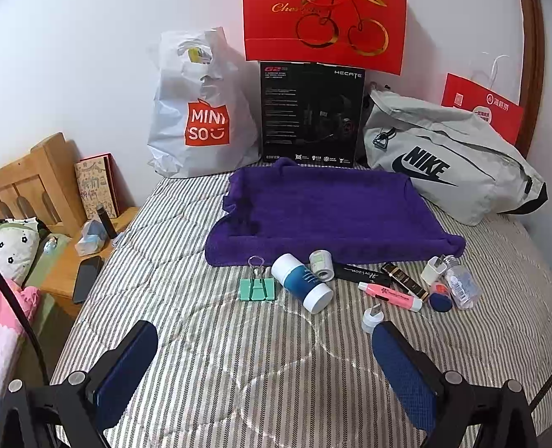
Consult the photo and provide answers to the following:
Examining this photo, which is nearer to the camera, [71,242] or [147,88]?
[147,88]

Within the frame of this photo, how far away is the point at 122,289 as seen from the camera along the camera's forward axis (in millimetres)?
303

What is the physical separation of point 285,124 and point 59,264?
73.9 centimetres

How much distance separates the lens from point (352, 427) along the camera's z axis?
0.574 ft

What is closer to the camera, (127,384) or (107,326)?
(127,384)

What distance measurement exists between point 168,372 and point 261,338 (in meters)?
0.109

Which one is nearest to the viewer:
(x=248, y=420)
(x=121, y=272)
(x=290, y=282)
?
(x=248, y=420)

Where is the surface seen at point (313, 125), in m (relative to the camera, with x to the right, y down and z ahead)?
(0.080, -0.210, 0.513)

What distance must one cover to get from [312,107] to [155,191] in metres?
0.370

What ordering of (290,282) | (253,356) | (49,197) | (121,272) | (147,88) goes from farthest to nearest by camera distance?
(49,197)
(147,88)
(121,272)
(290,282)
(253,356)

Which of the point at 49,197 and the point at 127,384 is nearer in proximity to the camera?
the point at 127,384

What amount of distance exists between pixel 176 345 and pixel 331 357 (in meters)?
0.170

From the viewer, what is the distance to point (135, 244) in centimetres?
37.5

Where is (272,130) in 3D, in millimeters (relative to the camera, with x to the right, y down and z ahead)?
(-6, -202, 526)

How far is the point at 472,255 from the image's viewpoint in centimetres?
35.1

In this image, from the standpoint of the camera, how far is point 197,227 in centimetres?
40.7

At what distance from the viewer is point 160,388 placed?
8.03 inches

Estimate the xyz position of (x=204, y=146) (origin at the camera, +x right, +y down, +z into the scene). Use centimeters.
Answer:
(-13.6, -15.2, 46.8)

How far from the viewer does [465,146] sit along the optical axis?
37.8 cm

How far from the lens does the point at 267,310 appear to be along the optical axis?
0.941 ft

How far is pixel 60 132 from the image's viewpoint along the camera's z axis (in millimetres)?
582

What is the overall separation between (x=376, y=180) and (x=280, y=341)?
1.205 ft

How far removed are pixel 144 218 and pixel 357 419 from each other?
450mm
